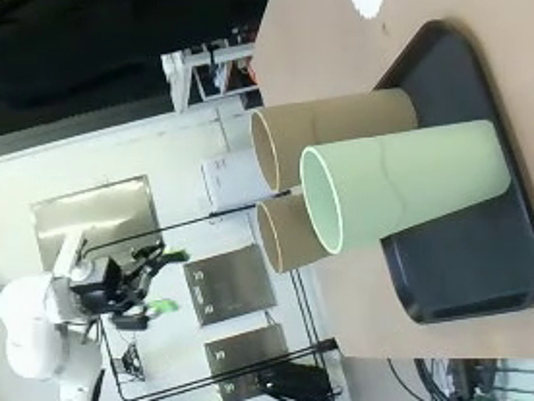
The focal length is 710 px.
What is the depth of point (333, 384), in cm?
408.8
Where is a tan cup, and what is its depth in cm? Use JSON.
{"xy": [283, 132], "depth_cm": 65.1}
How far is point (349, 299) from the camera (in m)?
1.106
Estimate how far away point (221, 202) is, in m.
4.435
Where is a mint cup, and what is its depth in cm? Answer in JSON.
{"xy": [372, 186], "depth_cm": 50.9}
